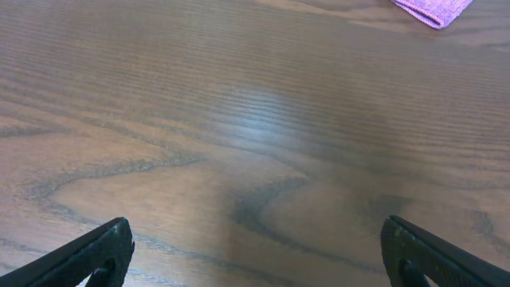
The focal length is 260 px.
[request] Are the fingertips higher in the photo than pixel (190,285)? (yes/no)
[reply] Yes
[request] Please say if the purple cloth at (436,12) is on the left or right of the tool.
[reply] right
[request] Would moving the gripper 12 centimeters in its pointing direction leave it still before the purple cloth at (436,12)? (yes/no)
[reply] Yes
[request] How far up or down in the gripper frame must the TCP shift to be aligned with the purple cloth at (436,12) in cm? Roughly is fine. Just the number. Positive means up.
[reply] 8
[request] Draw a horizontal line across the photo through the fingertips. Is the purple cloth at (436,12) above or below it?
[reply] Above
